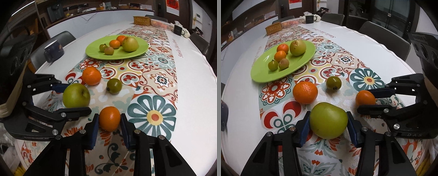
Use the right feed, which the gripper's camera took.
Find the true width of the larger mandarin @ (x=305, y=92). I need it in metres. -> 0.040 m
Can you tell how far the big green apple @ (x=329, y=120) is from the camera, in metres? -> 0.085 m
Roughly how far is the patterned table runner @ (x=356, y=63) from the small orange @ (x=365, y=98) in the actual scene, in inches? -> 5.2 in
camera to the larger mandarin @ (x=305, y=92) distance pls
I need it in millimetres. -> 117 mm
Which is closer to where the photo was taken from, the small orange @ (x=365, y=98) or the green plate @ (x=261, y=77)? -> the small orange
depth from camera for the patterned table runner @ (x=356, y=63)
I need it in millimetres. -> 212 mm
